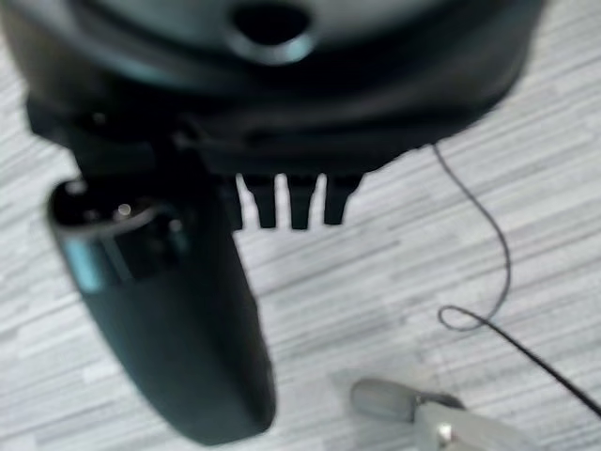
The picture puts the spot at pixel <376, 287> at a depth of 0.659 m.
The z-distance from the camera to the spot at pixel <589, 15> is 0.694 m.
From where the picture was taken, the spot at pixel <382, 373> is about 0.611 m away.
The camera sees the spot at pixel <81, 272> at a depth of 0.063 m.
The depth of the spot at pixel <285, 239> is 0.728 m.
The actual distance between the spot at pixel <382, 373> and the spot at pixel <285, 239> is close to 0.379 m.
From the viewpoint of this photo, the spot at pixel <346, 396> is 0.608 m away.
